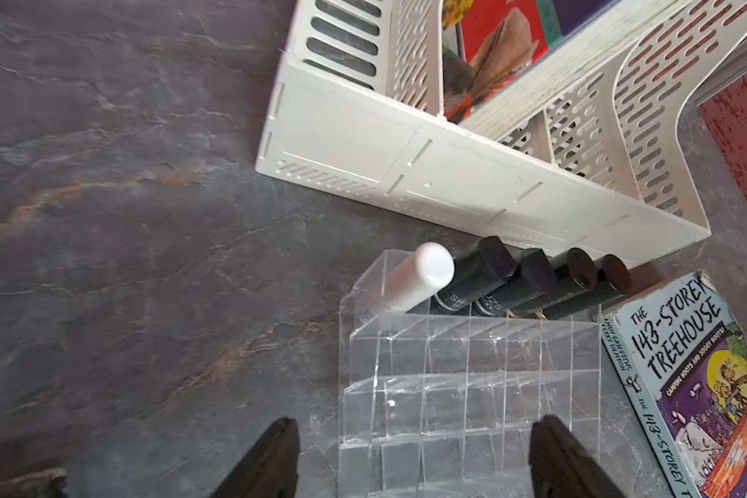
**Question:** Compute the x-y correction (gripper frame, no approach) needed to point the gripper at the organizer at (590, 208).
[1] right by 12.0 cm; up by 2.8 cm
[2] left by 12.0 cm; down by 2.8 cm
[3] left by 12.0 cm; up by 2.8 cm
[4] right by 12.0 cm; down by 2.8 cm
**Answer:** [4]

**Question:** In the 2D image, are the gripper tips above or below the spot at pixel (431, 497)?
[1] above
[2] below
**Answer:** [1]

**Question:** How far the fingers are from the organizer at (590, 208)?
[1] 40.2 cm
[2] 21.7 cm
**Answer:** [2]

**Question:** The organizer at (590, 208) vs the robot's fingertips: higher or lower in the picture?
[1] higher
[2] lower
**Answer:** [1]

